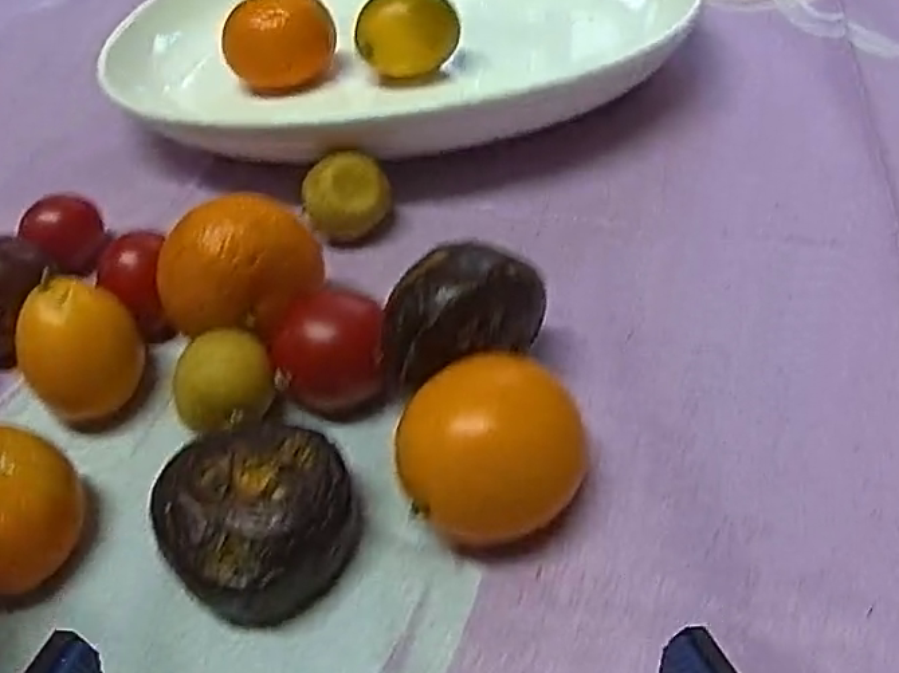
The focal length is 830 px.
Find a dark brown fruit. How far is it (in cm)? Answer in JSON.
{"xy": [255, 514], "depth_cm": 16.3}
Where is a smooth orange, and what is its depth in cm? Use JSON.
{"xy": [494, 441], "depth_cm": 15.5}
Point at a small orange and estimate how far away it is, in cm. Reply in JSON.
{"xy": [278, 35], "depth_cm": 29.3}
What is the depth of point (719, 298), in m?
0.211
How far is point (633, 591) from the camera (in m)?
0.161
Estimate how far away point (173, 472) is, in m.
0.172
